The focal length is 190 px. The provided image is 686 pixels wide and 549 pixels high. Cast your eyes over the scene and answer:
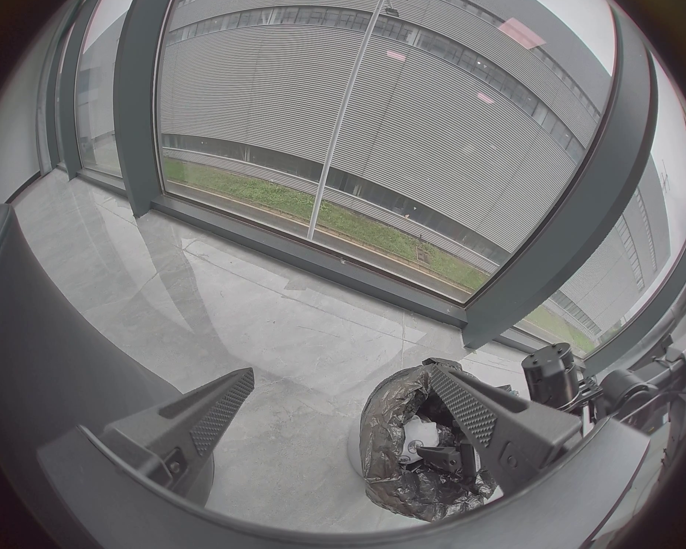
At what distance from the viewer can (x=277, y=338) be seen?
1.480 feet

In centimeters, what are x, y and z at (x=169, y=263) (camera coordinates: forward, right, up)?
(47.8, -55.2, 3.6)

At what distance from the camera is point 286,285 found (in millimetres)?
570

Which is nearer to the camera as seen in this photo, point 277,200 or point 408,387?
point 408,387

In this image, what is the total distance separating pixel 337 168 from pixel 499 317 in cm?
64.9

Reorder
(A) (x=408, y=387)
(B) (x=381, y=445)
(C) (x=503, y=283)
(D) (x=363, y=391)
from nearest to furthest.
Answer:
1. (B) (x=381, y=445)
2. (A) (x=408, y=387)
3. (D) (x=363, y=391)
4. (C) (x=503, y=283)

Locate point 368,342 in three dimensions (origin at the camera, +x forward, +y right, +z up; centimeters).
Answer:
(52.0, 7.2, -19.3)

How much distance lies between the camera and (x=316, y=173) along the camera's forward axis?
0.486 m

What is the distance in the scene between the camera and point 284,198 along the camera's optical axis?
22.04 inches

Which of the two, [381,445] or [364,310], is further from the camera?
[364,310]

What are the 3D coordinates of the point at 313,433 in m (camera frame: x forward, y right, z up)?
(0.322, -0.061, -0.329)

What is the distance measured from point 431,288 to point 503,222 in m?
0.330

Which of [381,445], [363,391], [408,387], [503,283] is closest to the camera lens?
[381,445]

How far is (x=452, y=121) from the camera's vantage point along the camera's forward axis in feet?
1.066

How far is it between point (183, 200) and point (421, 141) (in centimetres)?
88.6

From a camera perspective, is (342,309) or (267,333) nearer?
(267,333)

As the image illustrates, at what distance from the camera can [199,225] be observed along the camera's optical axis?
601mm

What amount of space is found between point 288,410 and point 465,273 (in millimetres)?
654

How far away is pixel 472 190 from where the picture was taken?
41.5 centimetres

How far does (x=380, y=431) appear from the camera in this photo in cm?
18.1

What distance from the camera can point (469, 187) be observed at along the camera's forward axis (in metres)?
0.411

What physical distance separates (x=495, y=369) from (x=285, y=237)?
0.933 meters

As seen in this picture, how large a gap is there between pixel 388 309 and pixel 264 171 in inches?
23.22
